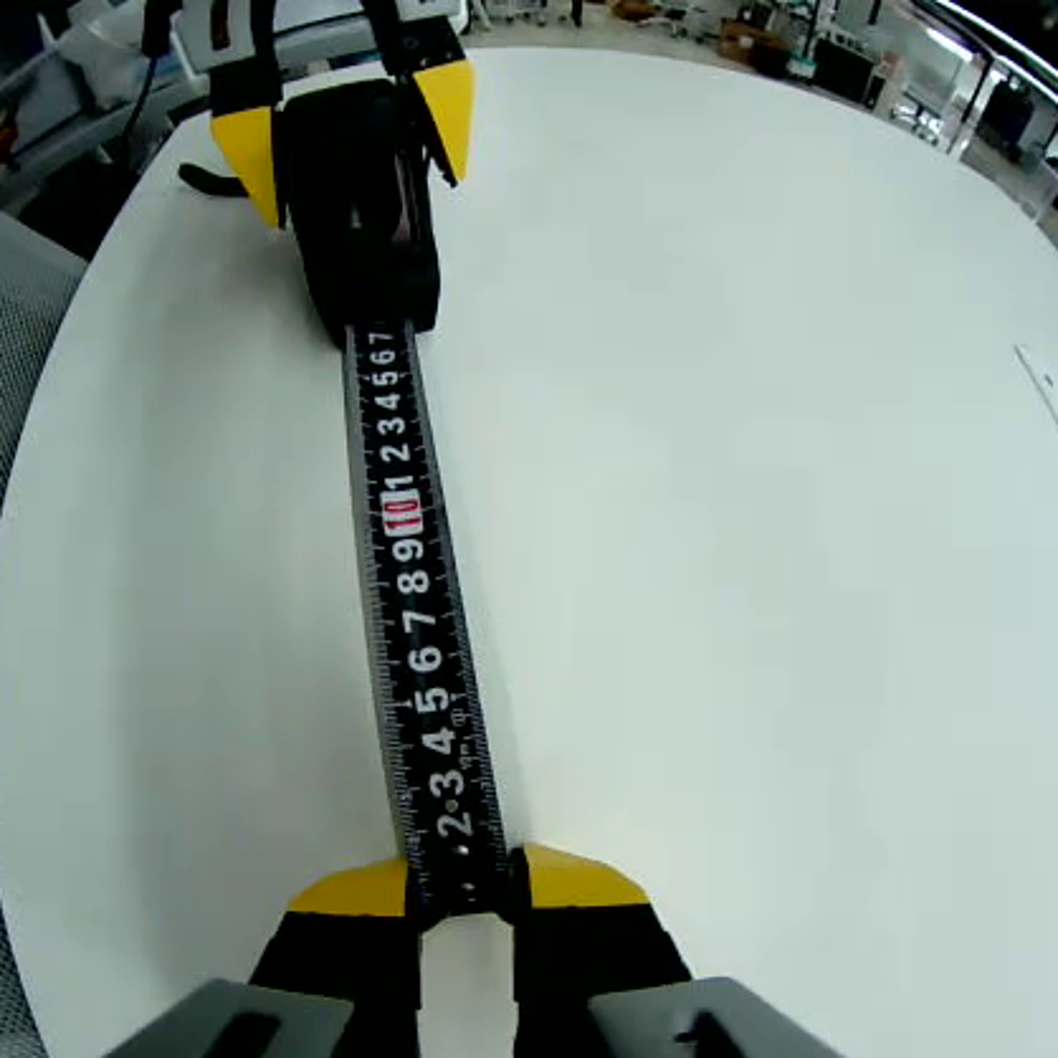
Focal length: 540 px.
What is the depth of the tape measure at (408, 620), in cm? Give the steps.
True span: about 2.3 cm
Endpoints: (368, 628), (462, 611)
Apparent span = sqrt((462 - 368)^2 + (628 - 611)^2) = 96 px
Distance from the camera = focal length * true span / apparent span = 540 * 2.3 / 96 = 12.9 cm
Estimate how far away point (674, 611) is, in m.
0.14
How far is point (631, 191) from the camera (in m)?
0.20
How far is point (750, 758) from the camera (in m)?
0.13
